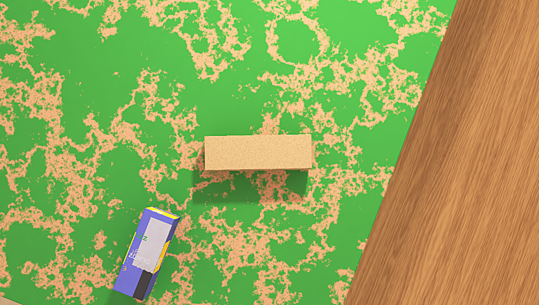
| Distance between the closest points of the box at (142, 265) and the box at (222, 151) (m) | 0.078 metres |
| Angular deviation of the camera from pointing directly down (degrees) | 4° |
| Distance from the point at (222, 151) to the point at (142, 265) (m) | 0.191 metres |
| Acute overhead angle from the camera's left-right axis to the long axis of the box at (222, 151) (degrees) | 1° |
